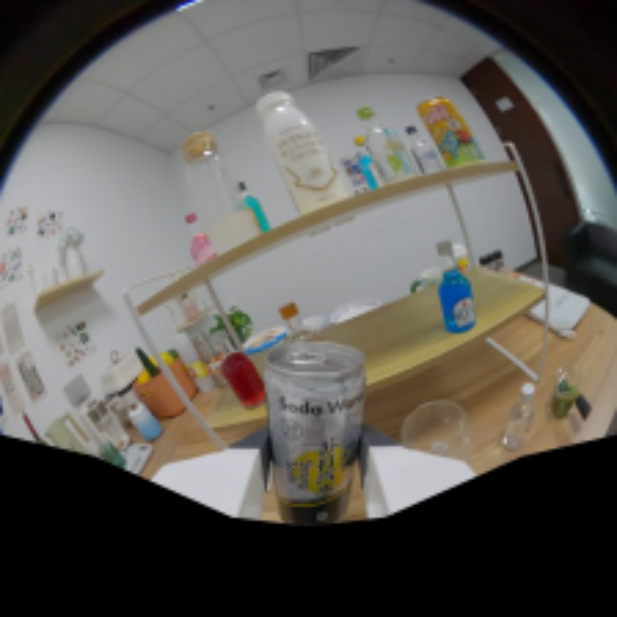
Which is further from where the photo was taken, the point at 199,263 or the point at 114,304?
the point at 114,304

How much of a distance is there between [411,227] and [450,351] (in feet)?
6.496

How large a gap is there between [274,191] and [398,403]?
1917 millimetres

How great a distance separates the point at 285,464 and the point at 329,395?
46 millimetres

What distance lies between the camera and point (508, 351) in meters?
0.335

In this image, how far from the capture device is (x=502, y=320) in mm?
203

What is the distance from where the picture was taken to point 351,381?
9.7 centimetres

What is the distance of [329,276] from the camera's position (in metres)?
2.039

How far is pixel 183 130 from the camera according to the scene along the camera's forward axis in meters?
1.469

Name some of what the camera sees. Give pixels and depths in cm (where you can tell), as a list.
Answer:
- wooden two-tier shelf rack (348, 207): 18.0 cm
- empty glass (436, 425)
- tiled ceiling (263, 42)
- soda can (315, 439): 9.4 cm
- dark door (530, 139)

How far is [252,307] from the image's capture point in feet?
7.030

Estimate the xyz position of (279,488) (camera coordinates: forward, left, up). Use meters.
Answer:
(0.105, 0.016, -0.099)

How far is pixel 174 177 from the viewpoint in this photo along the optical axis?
5.807 ft

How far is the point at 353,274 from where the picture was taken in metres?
2.023

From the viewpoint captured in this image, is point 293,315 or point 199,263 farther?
point 199,263

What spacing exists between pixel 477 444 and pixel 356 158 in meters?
2.110

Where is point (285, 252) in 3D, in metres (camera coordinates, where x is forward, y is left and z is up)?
(1.986, 0.199, 0.491)

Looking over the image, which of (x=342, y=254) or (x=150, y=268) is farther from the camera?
(x=342, y=254)
